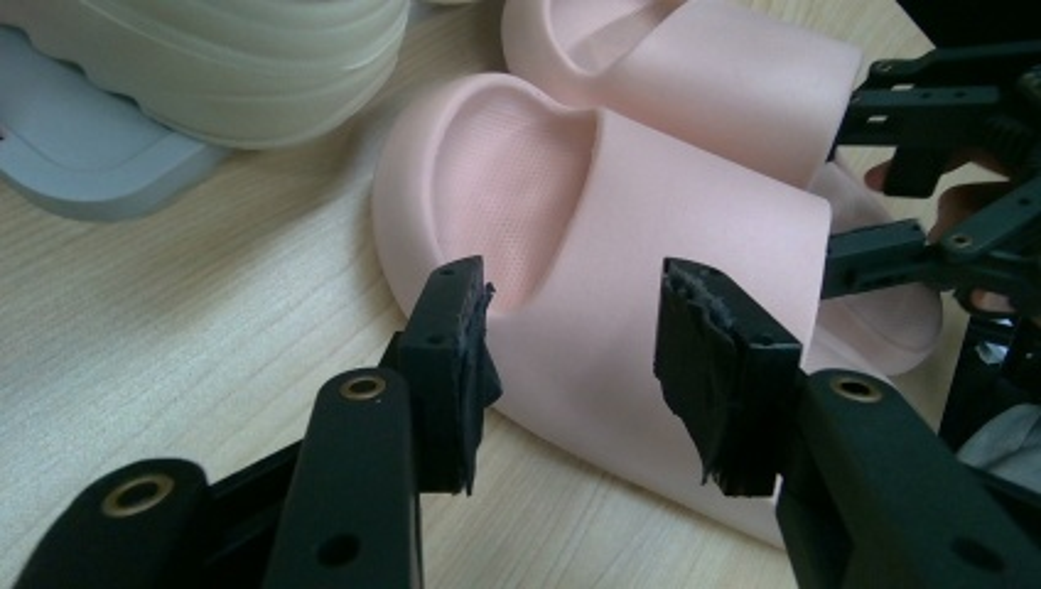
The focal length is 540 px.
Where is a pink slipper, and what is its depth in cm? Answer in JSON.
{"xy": [529, 182], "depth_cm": 18.4}
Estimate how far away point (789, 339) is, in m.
0.073
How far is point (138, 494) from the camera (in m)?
0.059
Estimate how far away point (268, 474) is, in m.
0.068
